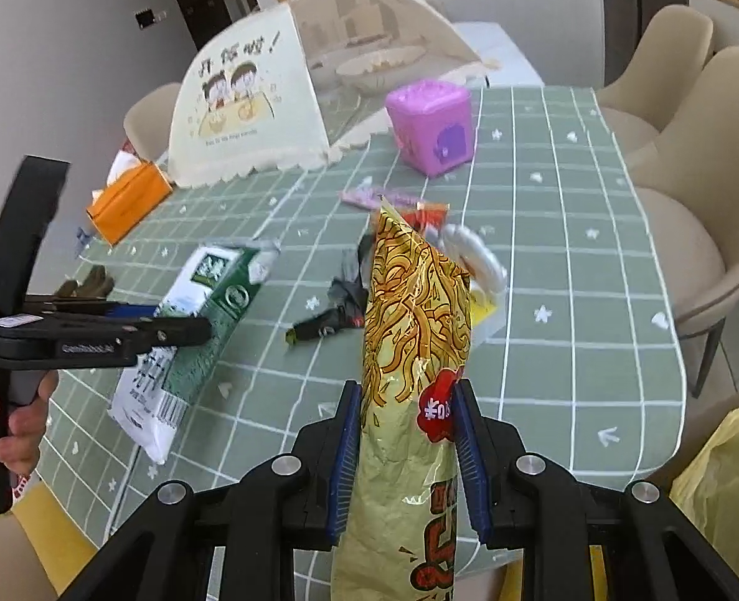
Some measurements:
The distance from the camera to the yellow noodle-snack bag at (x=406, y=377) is 4.3 inches.
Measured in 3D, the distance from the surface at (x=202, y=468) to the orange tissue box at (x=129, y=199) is 20.3 inches.
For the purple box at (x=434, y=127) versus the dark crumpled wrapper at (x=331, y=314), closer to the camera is the dark crumpled wrapper.
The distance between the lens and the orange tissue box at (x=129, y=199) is 22.3 inches.
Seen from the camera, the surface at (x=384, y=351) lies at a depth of 4.5 inches.
